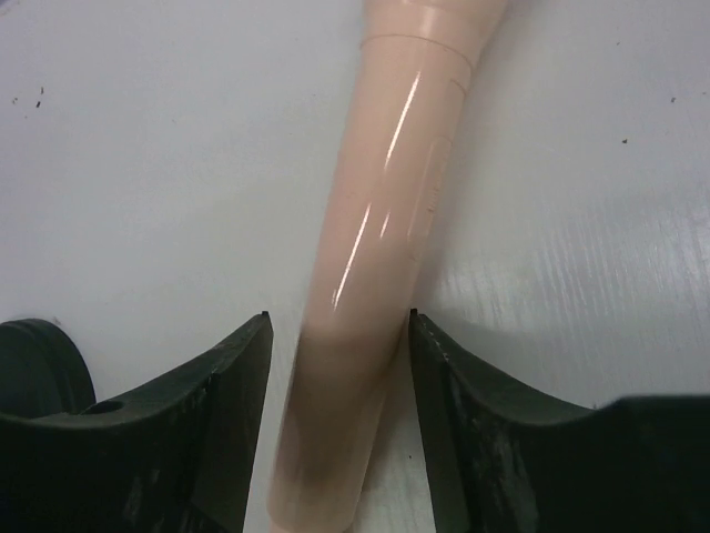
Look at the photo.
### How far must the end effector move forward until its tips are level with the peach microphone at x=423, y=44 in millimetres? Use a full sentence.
Moving straight along its axis, the tool tip reaches the level of the peach microphone at x=423, y=44 after 42 mm.

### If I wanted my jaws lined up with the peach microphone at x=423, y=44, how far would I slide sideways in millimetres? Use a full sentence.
The side offset from the fingertips to the peach microphone at x=423, y=44 works out to 24 mm to the right.

